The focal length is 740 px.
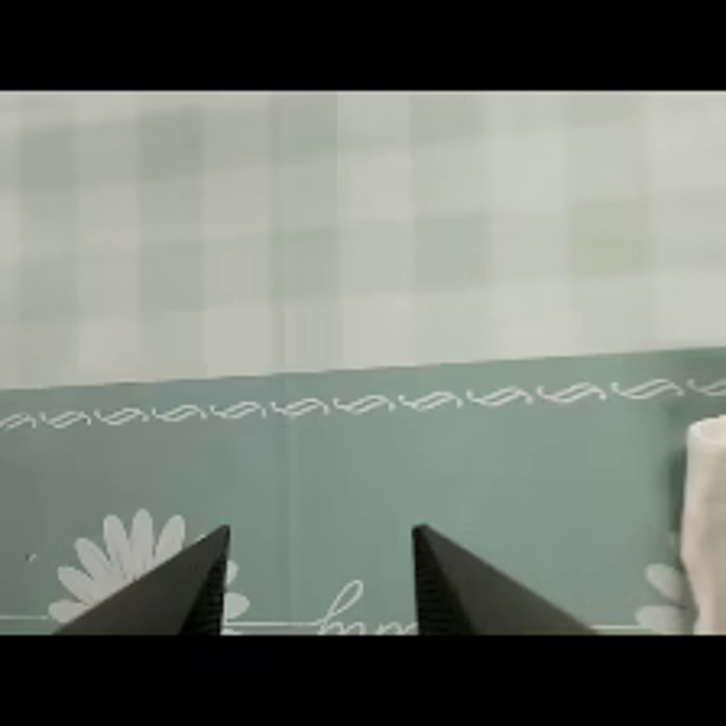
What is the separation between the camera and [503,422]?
15.28 inches

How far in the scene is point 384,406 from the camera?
40.4 cm

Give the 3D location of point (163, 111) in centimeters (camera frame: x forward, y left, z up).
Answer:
(44.8, 9.1, 17.6)

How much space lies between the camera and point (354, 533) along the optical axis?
39.9 centimetres

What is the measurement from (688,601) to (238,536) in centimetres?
22.9

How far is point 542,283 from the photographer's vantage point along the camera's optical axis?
392 millimetres

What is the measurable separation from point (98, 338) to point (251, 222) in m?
0.115

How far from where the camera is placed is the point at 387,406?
40.3cm

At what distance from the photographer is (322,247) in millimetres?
421

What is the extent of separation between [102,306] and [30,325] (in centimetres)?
4.8

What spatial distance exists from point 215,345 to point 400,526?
147 mm

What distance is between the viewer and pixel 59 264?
1.491ft

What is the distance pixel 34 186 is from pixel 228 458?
213mm

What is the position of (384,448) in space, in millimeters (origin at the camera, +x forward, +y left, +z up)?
(401, -37, -25)

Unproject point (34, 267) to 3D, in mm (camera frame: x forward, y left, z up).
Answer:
(457, 173, 84)

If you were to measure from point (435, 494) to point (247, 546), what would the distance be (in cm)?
10.8

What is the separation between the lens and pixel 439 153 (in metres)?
0.411

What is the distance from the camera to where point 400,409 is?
402 mm
